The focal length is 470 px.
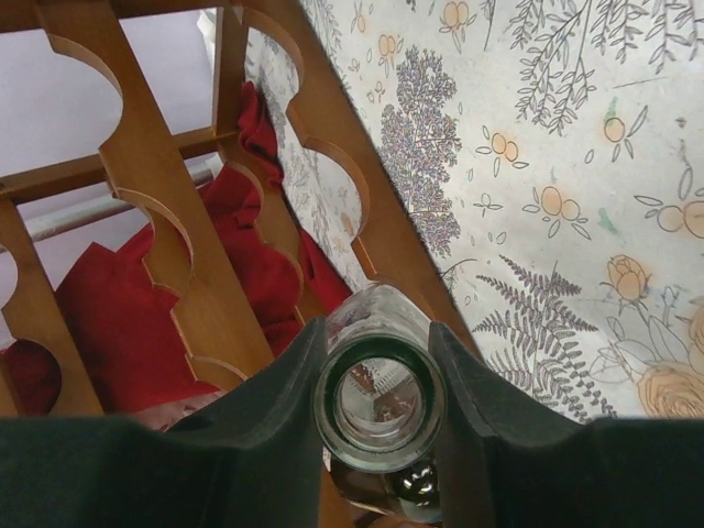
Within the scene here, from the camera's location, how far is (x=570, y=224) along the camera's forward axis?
192 mm

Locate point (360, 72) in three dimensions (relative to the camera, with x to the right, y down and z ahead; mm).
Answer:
(6, -118, 293)

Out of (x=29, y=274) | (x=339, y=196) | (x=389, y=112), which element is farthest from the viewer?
(x=29, y=274)

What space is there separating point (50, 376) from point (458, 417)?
0.414 metres

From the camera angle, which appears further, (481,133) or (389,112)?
(389,112)

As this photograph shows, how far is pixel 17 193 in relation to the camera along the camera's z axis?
429 mm

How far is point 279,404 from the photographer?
82mm

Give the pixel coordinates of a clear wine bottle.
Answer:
(380, 402)

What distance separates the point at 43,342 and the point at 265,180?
24.2 cm

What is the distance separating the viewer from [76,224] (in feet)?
1.727

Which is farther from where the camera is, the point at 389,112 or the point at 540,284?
the point at 389,112

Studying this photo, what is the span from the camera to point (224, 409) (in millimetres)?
80

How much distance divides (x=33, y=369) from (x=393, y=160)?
12.76 inches

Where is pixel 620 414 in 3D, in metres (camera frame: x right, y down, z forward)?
(0.123, 0.069, 0.205)

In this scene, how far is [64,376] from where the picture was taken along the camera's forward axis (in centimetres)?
40.0

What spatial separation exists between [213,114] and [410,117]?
26.9 cm

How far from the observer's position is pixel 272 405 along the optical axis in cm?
8.2

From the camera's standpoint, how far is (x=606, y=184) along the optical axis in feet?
0.558
